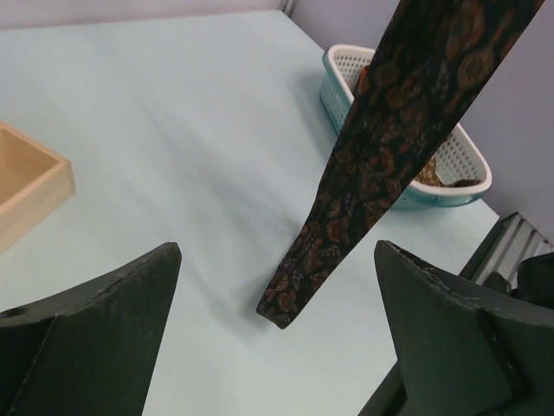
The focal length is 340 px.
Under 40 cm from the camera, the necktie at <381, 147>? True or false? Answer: True
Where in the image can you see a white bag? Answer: Not in this picture
